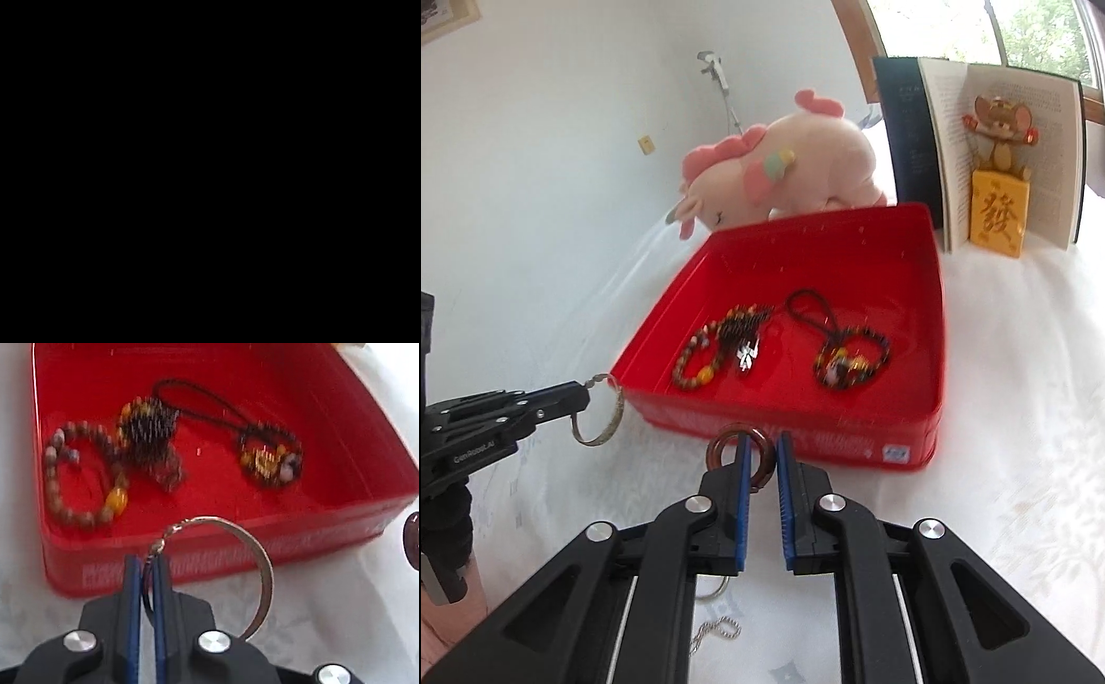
What depth does the camera see the red tin at pixel (311,535) at?
Answer:
~223 mm.
Quick sanity check: point (28,479) more than 100 mm out from the camera?
Answer:
Yes.
Does point (234,465) appear closer to the camera than point (140,554) in this picture?
Answer:
No.
Is point (196,609) or point (234,662) the nearer one?
Answer:
Point (234,662).
So is point (156,521) further from the camera than 300 mm, would you say?
Answer:
No.
Depth to point (26,631), please.
Answer:
~186 mm.
